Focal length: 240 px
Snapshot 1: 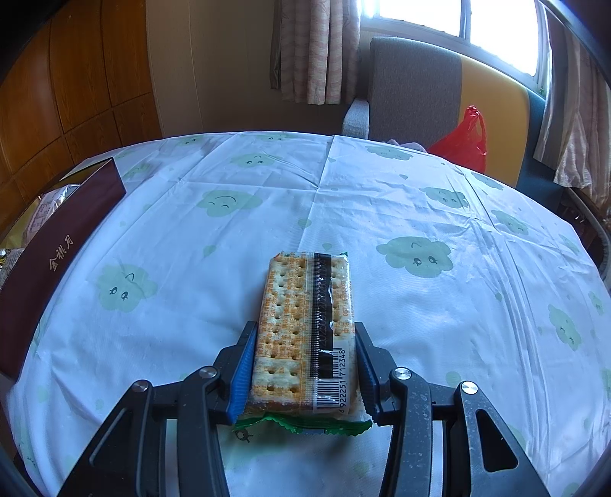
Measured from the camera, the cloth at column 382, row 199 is 8.5 inches away.
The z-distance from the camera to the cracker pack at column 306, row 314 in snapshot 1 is 4.4 inches.
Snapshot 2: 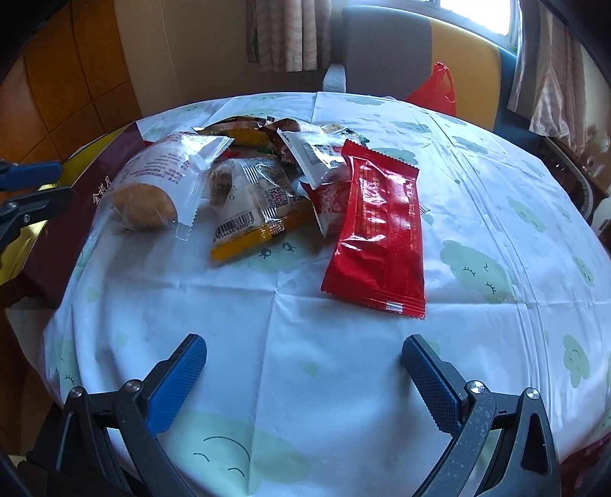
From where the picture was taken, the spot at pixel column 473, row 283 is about 5.1 inches away.
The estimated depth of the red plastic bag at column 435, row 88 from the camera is 17.6 inches.
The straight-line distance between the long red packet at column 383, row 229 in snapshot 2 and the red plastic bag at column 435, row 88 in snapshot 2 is 26.4 inches.
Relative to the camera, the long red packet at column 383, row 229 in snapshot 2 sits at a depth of 5.1 inches.
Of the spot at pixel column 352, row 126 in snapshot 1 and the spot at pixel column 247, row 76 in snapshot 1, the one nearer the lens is the spot at pixel column 352, row 126 in snapshot 1.
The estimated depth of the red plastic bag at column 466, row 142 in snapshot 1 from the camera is 16.9 inches.
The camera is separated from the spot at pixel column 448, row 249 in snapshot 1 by 6.8 inches.
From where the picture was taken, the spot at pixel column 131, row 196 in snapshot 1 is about 8.3 inches away.
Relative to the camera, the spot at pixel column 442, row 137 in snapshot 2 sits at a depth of 10.5 inches.
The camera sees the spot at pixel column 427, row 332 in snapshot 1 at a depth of 4.9 inches.
